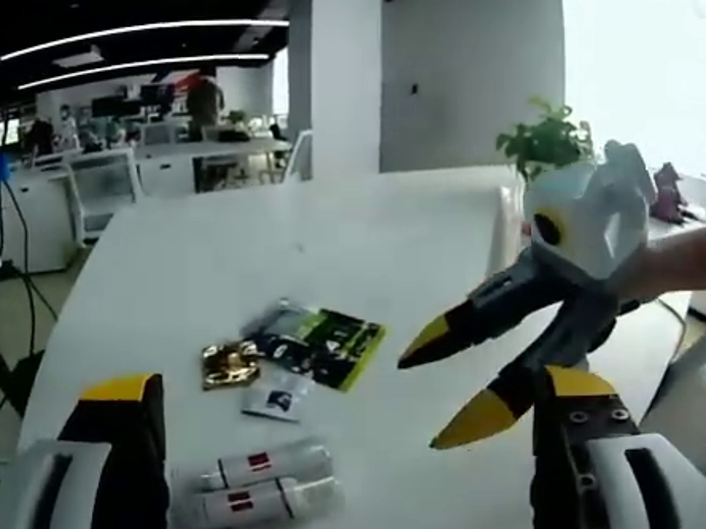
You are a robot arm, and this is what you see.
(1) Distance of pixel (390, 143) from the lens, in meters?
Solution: Around 3.81 m.
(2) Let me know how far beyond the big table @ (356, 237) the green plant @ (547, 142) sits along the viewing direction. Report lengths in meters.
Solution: Around 0.21 m deeper.
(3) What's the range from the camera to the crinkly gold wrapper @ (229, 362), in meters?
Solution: 0.34 m, roughly.
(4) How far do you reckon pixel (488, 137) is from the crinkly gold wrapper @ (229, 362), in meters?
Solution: I'd say 2.97 m.
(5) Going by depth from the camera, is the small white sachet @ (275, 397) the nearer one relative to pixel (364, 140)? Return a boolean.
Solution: true
